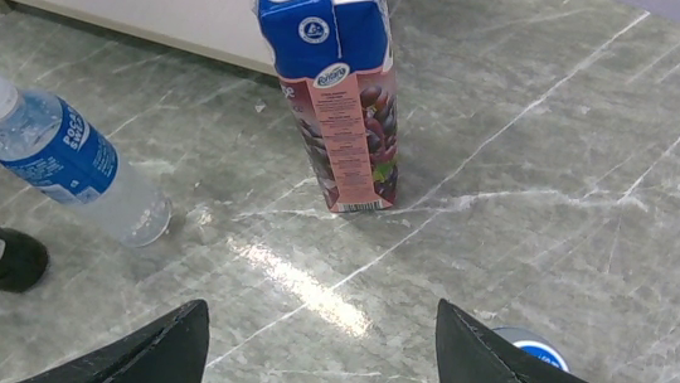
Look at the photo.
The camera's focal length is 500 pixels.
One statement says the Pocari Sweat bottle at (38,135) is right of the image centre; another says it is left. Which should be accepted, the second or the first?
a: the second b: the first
a
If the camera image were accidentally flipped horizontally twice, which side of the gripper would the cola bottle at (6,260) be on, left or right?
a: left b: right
a
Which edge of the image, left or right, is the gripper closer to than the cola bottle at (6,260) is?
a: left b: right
b
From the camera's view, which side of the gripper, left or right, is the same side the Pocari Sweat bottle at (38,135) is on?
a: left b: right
a
